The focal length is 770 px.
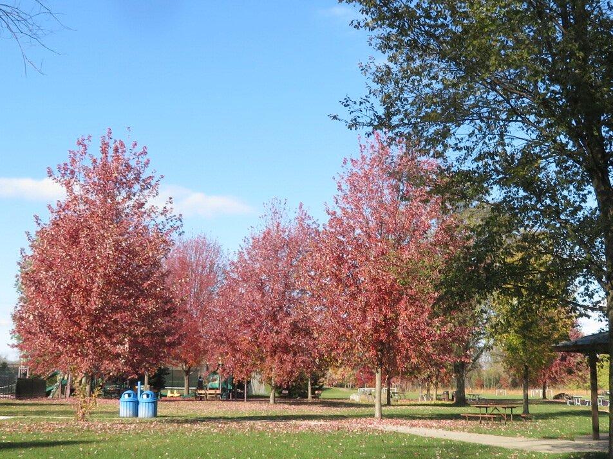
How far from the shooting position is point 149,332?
27.4m

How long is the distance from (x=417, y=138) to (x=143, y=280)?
15266 mm

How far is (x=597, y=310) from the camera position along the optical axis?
13.7 m

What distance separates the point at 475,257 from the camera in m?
13.6

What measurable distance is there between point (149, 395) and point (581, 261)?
860 inches

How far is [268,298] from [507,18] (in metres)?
30.0

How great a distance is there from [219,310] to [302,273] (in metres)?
13.8

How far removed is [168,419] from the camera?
96.3 ft

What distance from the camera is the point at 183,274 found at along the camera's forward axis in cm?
5314

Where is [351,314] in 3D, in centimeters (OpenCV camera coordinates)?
(172, 318, 2912)

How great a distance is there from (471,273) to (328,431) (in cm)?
1142

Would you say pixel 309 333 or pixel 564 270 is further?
pixel 309 333

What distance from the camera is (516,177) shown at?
41.5ft

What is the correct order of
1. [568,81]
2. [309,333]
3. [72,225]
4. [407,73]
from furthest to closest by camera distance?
[309,333], [72,225], [407,73], [568,81]

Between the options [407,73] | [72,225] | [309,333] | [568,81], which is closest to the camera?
[568,81]

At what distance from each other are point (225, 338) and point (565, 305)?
31.8 m

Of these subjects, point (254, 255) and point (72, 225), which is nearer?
point (72, 225)

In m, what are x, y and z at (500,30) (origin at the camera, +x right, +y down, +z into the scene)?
(3.06, -3.13, 11.95)

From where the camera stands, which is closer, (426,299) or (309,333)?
(426,299)

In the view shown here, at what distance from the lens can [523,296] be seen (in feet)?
46.1

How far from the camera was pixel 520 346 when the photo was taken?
31.2 meters

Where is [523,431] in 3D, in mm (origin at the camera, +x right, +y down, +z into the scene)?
(6916, 6427, 24301)

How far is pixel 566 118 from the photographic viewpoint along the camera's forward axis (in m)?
12.0
